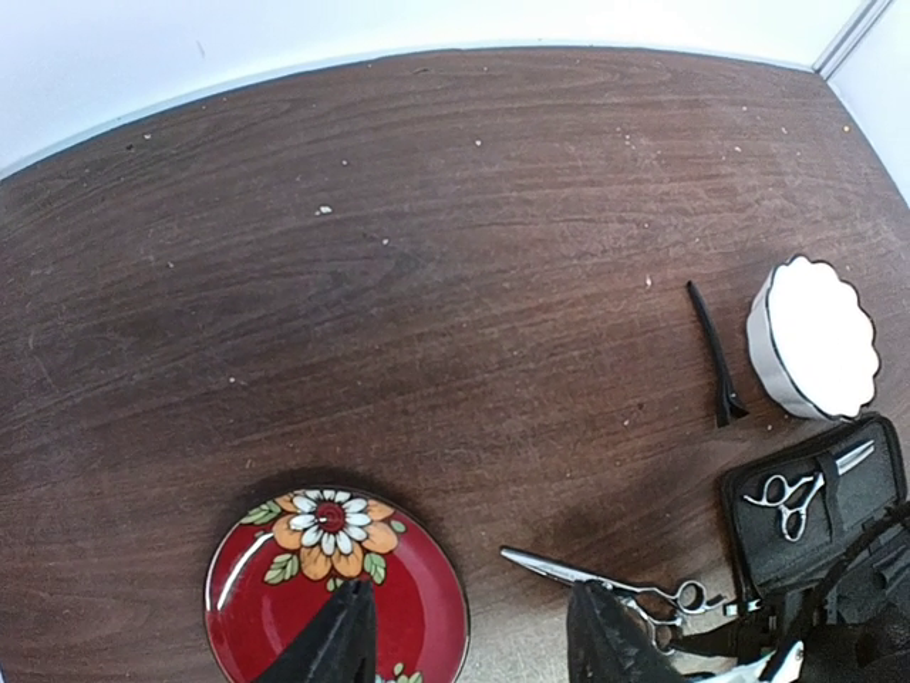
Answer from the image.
(1) Tapping the plate located at (241, 619) on its left edge sends it which way, away from the centre or toward the centre of the image?
Solution: toward the centre
(2) Pulling the plate located at (241, 619) toward the side edge of the photo it's farthest from: left or right?
Solution: right
